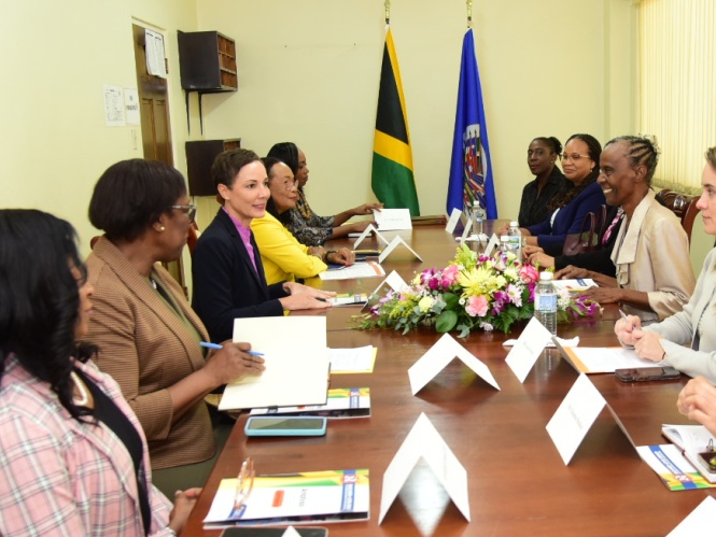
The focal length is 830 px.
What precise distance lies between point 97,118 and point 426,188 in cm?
332

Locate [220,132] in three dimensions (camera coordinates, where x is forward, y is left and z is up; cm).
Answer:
(736, 115, 115)

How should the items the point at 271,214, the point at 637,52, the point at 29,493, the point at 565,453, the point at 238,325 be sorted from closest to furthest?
1. the point at 29,493
2. the point at 565,453
3. the point at 238,325
4. the point at 271,214
5. the point at 637,52

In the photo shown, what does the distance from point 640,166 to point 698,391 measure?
2117 mm

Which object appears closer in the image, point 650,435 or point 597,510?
point 597,510

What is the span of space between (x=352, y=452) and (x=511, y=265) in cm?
121

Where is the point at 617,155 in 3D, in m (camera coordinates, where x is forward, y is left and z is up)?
(3.42, -1.10, 0.48)

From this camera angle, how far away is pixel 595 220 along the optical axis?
434 cm

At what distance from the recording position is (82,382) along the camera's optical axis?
1.50 m

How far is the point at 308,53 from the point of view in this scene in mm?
7258

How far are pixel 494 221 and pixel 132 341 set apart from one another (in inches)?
174

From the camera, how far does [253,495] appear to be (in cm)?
145

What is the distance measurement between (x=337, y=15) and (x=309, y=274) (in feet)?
13.2

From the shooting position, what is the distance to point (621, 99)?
6.95m

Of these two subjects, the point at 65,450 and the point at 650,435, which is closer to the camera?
the point at 65,450

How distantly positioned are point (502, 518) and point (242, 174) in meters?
2.12

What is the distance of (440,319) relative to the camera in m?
2.60

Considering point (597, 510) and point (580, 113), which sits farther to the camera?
point (580, 113)

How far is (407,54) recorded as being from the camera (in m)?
7.22

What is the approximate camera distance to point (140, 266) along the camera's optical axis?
88.2 inches

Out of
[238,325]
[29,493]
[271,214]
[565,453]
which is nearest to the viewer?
[29,493]

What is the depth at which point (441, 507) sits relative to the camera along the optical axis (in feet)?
4.51

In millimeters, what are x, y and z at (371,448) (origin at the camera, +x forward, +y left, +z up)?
(1657, -30, -359)
